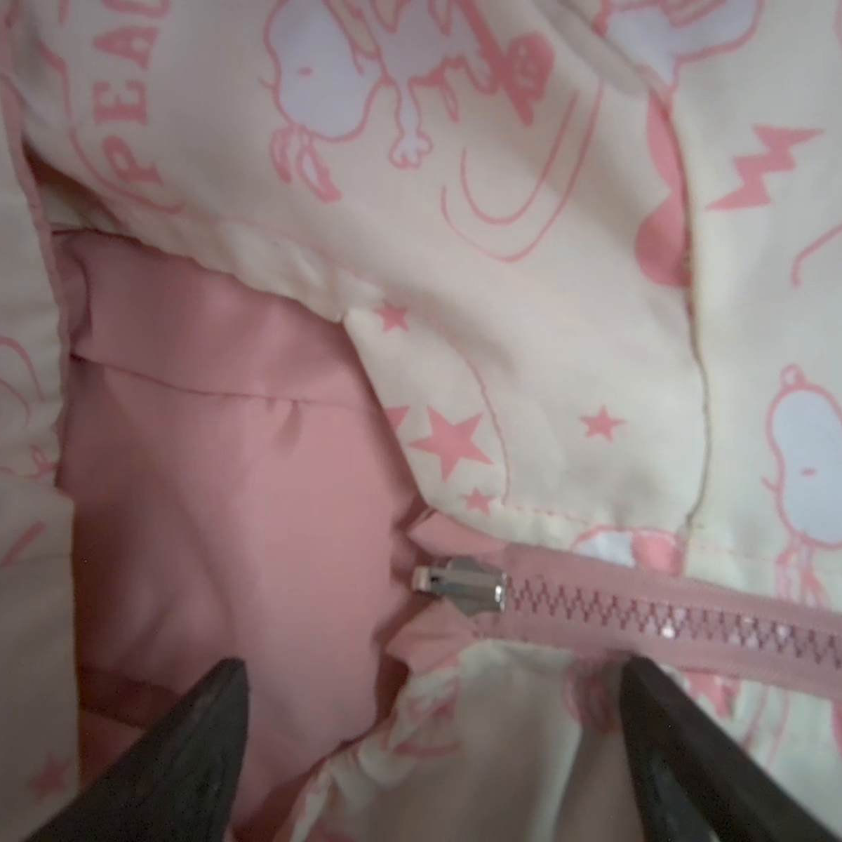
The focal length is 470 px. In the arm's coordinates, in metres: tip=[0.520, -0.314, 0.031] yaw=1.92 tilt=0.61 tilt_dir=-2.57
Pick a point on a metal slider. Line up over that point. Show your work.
Metal slider: at (466, 587)
Going straight down, the gripper lands at: (432, 678)
Error right in the picture ≈ 0.007 m
Error up in the picture ≈ 0.018 m
Picture right, in the arm's axes = (cos(yaw), sin(yaw)) = (cos(1.92), sin(1.92)) = (-0.342, 0.940)
Picture up, in the arm's axes = (-sin(yaw), cos(yaw)) = (-0.940, -0.342)
Move = error right * picture right + error up * picture up = 0.007 * (-0.342, 0.940) + 0.018 * (-0.940, -0.342) = (-0.019, 0.000) m
Goal = tip + move = (0.520, -0.314) + (-0.019, 0.000) = (0.501, -0.314) m
Distance to move = sqrt((-0.019)^2 + 0.000^2) = 0.019 m
Lined up already (within 0.02 m)? 0.019 < 0.02, so yes
